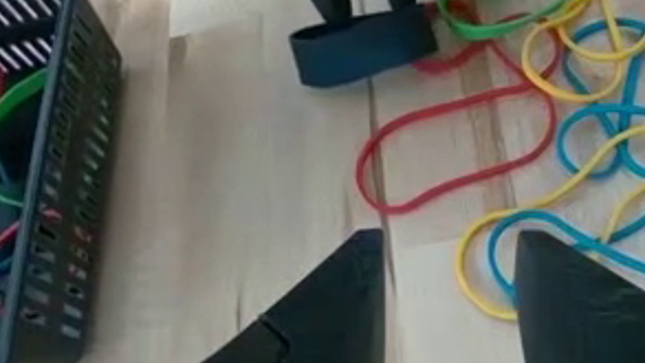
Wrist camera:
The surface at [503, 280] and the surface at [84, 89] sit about 17 centimeters from each other.
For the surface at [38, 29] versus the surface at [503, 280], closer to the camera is the surface at [503, 280].
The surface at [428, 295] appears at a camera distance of 23 centimeters.
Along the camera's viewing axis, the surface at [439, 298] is 23 centimeters out.
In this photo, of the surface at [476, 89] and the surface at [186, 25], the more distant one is the surface at [186, 25].
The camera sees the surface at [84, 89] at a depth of 27 centimeters.
